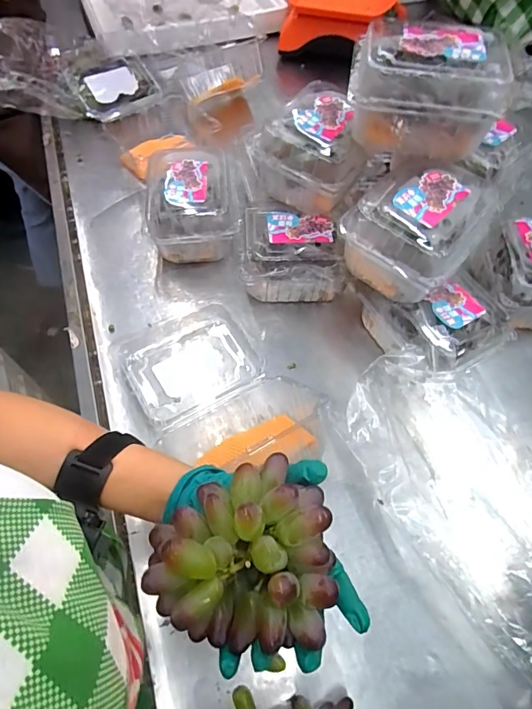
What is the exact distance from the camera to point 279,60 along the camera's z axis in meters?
1.07

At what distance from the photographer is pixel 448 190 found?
506mm

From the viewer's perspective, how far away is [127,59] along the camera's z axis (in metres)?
0.90

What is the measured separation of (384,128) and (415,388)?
13.27 inches

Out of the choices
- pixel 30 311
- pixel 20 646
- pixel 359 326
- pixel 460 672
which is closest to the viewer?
pixel 20 646

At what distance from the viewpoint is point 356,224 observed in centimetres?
51.6

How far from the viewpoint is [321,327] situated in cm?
65.3

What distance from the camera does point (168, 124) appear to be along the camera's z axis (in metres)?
0.88

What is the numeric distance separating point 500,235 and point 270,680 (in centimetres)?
67.4

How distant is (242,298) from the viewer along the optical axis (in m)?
0.67

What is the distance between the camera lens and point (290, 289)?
2.060ft

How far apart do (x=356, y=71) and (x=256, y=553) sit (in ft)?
1.77

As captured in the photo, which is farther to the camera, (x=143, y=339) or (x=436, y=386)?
(x=143, y=339)

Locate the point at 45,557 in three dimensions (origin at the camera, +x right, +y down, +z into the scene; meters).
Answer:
(-0.101, 0.093, 0.193)

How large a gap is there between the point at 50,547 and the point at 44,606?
0.03m

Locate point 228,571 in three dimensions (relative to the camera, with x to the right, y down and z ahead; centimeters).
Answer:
(-2.2, 12.5, 24.3)

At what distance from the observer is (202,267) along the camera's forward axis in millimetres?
696

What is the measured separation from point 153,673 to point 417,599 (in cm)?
28.9

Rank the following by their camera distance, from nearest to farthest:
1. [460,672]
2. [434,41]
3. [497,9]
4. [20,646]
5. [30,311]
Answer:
[20,646], [460,672], [434,41], [497,9], [30,311]

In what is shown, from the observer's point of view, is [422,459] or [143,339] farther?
[143,339]

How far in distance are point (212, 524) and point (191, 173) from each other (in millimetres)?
553

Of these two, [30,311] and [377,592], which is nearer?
[377,592]

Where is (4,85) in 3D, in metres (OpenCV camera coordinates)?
(-0.415, -0.427, 0.670)
